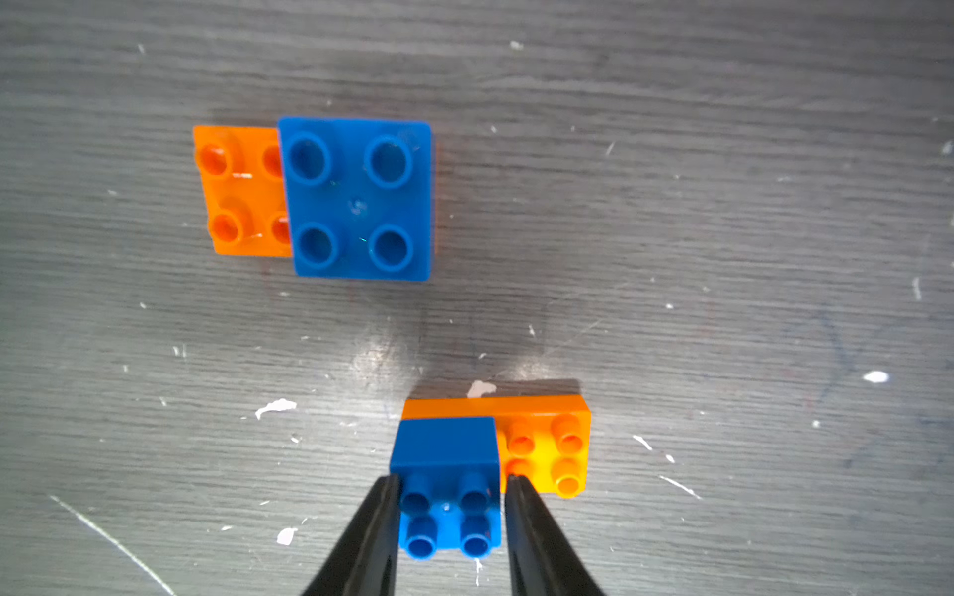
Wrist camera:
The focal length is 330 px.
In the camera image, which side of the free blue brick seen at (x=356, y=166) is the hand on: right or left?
Right

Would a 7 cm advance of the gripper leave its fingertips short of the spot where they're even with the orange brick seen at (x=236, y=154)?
No

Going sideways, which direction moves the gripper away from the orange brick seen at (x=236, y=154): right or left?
Right

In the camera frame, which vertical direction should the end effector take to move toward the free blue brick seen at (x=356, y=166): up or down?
Up

